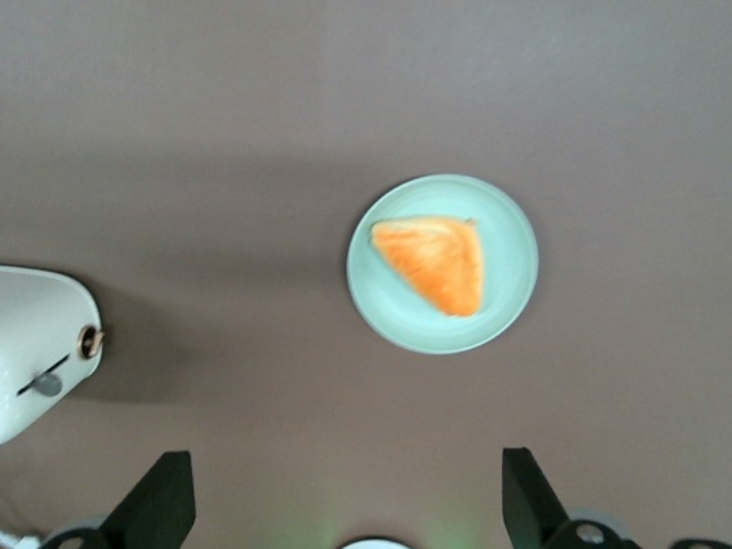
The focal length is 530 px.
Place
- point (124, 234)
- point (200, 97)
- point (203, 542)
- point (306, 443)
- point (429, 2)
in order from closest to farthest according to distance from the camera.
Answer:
point (429, 2), point (200, 97), point (124, 234), point (306, 443), point (203, 542)

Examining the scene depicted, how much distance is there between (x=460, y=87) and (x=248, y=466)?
0.526 metres

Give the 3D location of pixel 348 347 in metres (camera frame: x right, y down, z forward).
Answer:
(-0.019, 0.085, 0.621)

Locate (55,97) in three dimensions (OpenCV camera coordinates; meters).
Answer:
(-0.322, -0.185, 0.548)

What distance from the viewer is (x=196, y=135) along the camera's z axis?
0.553 m

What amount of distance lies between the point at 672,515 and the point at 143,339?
2.335 feet

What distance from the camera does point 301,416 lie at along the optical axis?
654 millimetres

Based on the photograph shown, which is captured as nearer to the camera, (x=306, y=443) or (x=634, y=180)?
(x=634, y=180)

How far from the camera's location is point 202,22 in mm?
518

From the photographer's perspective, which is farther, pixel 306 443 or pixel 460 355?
pixel 306 443

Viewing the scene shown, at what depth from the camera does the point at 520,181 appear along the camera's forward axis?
550mm

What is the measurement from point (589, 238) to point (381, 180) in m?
0.237

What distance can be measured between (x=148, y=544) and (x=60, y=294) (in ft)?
1.765

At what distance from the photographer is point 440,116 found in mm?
534

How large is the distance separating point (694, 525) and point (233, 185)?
28.68 inches

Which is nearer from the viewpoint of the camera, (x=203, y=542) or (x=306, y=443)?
(x=306, y=443)

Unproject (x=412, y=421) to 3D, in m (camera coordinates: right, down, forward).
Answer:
(0.058, 0.182, 0.649)

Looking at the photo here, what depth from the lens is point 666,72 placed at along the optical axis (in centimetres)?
50.9

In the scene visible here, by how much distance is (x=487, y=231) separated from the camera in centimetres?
56.2

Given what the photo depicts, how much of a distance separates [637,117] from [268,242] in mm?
412

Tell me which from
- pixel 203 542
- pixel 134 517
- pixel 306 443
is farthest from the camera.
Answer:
pixel 203 542

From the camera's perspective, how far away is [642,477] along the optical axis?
660 millimetres

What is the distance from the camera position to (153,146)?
55.9cm
